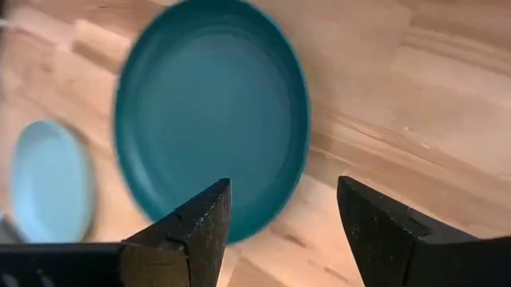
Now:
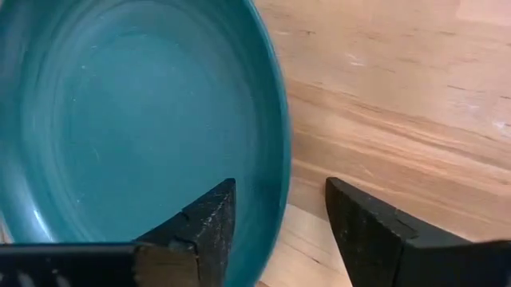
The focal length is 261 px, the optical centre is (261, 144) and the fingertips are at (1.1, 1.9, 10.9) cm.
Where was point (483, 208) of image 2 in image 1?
[395, 173]
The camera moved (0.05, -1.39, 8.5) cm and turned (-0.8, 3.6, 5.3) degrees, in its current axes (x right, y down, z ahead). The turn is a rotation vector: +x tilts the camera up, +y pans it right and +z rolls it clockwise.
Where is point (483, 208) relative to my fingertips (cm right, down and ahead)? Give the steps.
Match in image 1: (395, 173)
Lens distortion: small
With the camera's turn undone = (395, 173) rotated by (0.8, -3.6, -5.3) degrees = (377, 157)
Parallax in x = 377 − 483 = -106 px
Pixels from centre = 377 − 261 = 116 px
Depth = (focal length × move right − pixels from centre × move ahead) ÷ parallax = (261 × 0.05 − 116 × 8.5) ÷ (-106) = (13.05 − 986) ÷ (-106) = -972.95 ÷ (-106) = 9.2 cm
Right of the camera = (x − centre x) × depth ÷ focal length = (483 − 261) × 9.2 ÷ 261 = 7.8 cm
Down from the camera = (y − centre y) × depth ÷ focal length = (208 − 144) × 9.2 ÷ 261 = 2.3 cm
Offset = (right, down, depth) − fingertips = (7.8, 2.3, 9.2) − (1.1, 1.9, 10.9) = (6.7, 0.4, -1.7) cm
Between the fingers? no
